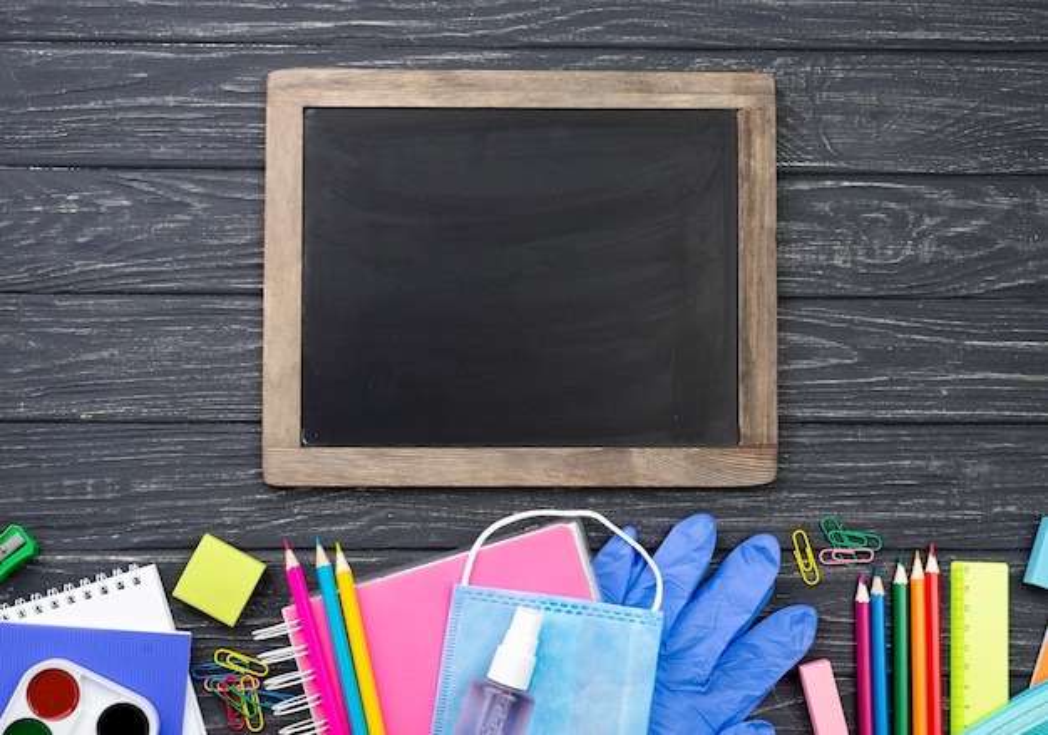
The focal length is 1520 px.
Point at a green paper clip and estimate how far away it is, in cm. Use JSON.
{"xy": [847, 536], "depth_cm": 71.5}
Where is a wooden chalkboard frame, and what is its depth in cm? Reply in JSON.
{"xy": [519, 461], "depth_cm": 70.4}
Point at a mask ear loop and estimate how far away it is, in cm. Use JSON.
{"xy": [566, 514], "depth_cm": 70.5}
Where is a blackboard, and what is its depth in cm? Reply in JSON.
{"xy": [519, 282], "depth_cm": 70.5}
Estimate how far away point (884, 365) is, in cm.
71.9
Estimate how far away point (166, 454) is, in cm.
70.9
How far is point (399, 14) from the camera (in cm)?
71.6
